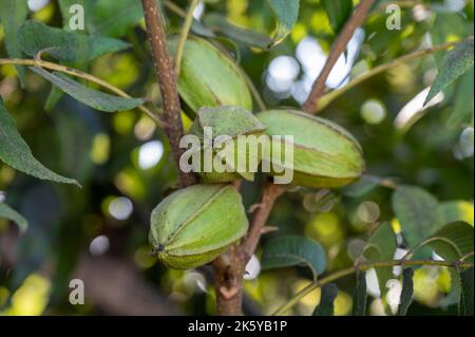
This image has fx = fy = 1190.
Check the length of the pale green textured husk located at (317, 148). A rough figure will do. 5cm
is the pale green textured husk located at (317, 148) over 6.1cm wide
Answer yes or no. no
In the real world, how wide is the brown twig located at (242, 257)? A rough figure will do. 1cm
